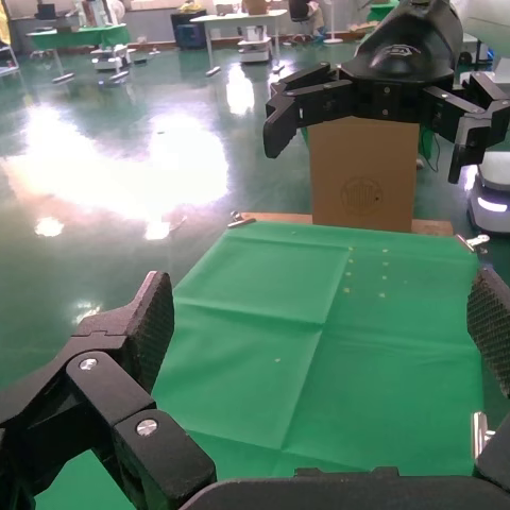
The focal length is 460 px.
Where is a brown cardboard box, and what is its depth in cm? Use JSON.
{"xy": [362, 148], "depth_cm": 143.8}
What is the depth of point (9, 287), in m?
2.07
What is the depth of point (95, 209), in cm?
264.0
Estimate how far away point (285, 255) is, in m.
0.99
